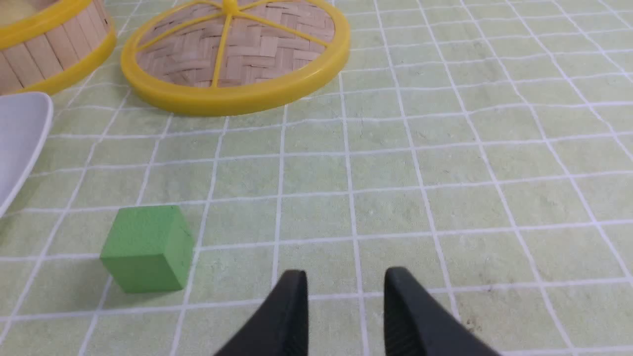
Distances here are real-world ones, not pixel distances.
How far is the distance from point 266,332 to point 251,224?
213mm

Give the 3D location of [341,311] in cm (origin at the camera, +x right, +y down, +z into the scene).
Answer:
(0.9, 6.9, 24.5)

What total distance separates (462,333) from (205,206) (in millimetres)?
249

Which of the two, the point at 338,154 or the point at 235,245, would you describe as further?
the point at 338,154

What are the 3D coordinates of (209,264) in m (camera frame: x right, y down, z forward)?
(-0.071, 0.048, 0.273)

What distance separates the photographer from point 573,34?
17.77 inches

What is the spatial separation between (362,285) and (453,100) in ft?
0.66

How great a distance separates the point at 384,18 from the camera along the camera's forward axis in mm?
498

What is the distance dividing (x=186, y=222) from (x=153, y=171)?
0.08 m

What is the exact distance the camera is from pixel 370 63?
1.415ft

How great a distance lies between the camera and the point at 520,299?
0.24 meters

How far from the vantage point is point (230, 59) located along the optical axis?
39.4cm

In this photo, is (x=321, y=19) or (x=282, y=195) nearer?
(x=282, y=195)

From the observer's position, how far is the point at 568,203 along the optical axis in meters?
0.29

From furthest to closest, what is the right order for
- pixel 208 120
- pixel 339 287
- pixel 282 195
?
pixel 208 120
pixel 282 195
pixel 339 287

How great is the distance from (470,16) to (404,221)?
31.1 centimetres

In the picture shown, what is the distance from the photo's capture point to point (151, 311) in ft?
0.83

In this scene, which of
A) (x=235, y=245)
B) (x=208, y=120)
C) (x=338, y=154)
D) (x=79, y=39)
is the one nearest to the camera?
(x=235, y=245)

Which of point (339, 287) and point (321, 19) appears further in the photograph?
point (321, 19)

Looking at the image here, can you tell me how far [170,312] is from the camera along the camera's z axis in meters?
0.25

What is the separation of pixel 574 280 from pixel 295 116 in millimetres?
232

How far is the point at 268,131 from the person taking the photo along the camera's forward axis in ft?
1.19

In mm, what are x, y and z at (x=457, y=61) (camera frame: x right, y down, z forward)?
(125, -119, 426)
